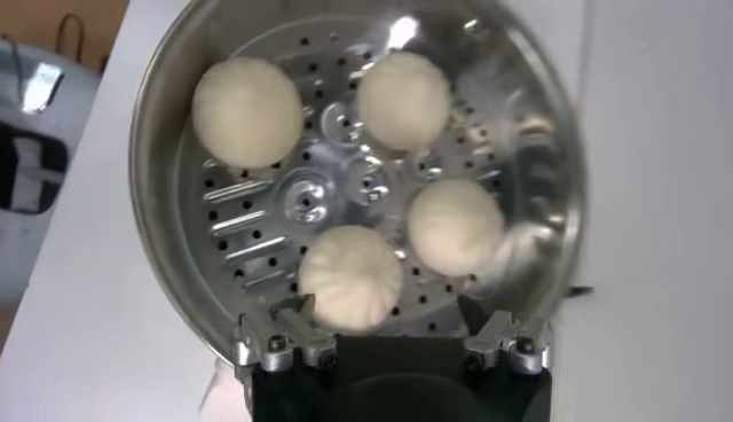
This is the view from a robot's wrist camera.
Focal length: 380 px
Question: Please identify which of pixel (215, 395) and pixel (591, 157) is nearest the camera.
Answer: Pixel (215, 395).

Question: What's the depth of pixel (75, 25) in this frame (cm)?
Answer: 108.4cm.

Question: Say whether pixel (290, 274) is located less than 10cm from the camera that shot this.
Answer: No.

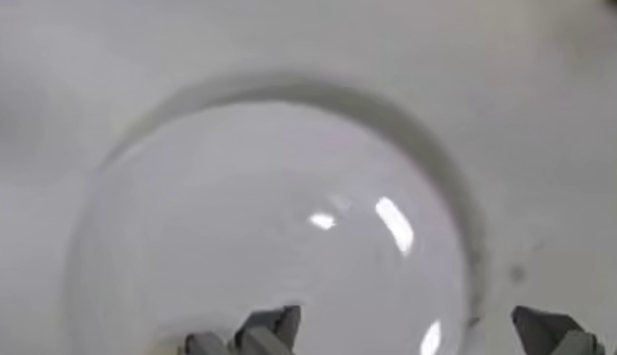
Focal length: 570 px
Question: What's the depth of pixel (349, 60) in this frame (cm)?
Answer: 43.4cm.

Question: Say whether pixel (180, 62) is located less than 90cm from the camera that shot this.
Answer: Yes.

